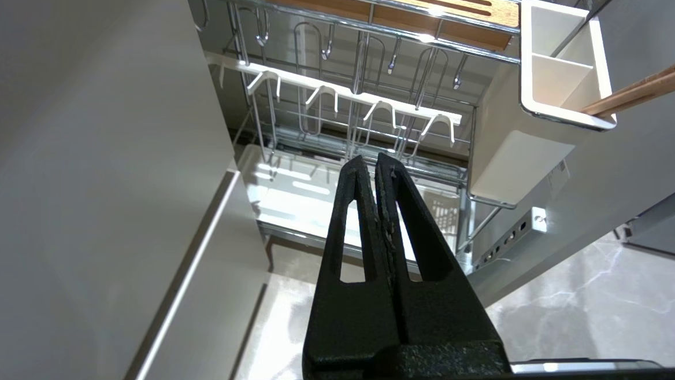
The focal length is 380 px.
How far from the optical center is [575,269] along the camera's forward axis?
0.883 meters

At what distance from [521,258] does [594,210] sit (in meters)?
0.176

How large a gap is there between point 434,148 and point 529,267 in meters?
0.416

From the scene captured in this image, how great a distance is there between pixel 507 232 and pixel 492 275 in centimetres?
9.7

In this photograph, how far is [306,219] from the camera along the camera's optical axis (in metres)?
0.760

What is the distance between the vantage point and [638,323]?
0.843 meters

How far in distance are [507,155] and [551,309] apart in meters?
0.618

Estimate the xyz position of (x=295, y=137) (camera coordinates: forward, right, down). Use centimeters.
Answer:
(85.1, -9.7, -11.8)

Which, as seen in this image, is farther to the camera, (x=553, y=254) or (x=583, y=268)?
(x=583, y=268)

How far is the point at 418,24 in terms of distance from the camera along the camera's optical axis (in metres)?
0.405

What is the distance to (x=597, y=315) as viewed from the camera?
2.777ft

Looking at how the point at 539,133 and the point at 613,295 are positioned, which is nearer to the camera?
the point at 539,133

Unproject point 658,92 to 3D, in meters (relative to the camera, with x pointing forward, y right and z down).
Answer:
(0.281, 0.248, -0.075)

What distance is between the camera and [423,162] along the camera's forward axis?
2.960 feet

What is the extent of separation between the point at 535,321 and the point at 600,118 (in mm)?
655

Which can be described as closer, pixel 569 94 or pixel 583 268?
pixel 569 94

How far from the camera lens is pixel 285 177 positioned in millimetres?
797

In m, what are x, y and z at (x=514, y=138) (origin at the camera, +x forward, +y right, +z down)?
(0.381, 0.182, -0.053)

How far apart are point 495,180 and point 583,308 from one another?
620 mm

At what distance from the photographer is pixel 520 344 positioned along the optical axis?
81.7 centimetres

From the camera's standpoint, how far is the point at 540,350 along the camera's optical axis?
812mm
